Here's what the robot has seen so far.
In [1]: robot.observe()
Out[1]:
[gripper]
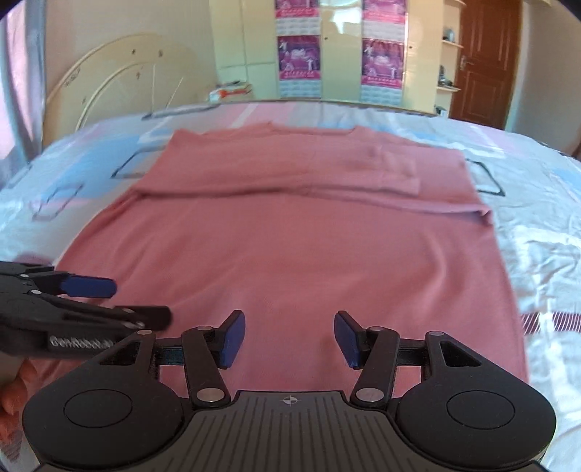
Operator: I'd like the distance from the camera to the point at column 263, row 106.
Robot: 60.4 centimetres
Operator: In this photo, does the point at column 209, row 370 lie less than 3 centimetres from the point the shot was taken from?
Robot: no
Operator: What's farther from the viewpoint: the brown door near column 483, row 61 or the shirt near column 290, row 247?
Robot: the brown door
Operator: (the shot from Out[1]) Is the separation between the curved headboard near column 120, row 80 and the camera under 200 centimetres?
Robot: yes
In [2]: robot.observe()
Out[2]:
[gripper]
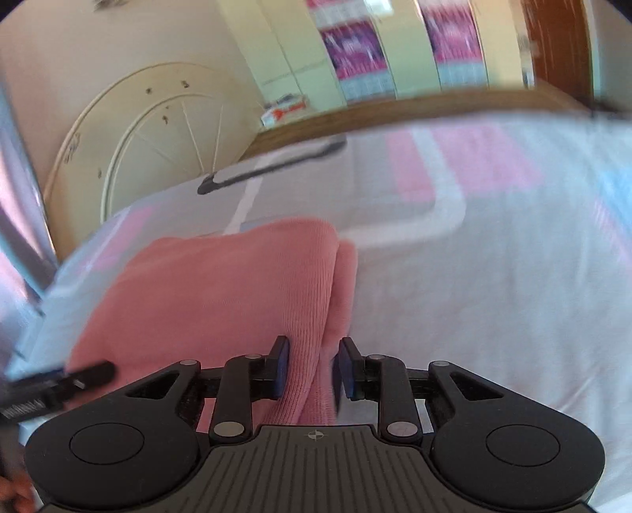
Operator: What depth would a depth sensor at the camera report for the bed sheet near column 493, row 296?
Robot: 15.8 centimetres
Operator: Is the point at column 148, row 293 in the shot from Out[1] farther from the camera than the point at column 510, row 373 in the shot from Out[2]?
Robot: yes
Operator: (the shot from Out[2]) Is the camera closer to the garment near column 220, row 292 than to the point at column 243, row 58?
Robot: yes
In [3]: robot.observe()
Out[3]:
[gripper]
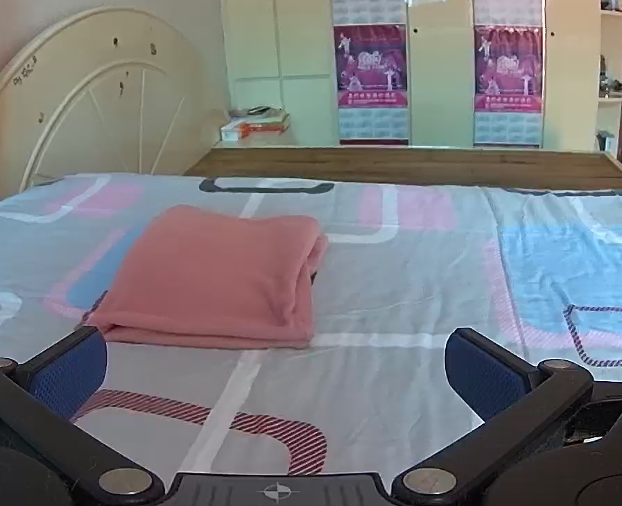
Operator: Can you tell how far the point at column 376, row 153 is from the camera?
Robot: 234.1 centimetres
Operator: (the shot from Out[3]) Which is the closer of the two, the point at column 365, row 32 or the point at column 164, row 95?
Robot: the point at column 164, row 95
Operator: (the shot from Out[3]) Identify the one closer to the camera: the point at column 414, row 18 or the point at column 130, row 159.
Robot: the point at column 130, row 159
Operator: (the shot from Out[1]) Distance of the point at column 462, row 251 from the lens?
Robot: 22.0 centimetres
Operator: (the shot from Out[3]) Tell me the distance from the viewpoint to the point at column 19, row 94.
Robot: 113.7 centimetres
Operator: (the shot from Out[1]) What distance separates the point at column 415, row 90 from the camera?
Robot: 202.6 centimetres
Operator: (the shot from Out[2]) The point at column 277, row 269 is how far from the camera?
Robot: 18.4 centimetres
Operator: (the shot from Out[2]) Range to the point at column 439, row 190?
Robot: 25.4 centimetres
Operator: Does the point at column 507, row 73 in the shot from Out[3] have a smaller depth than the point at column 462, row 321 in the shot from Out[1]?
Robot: no
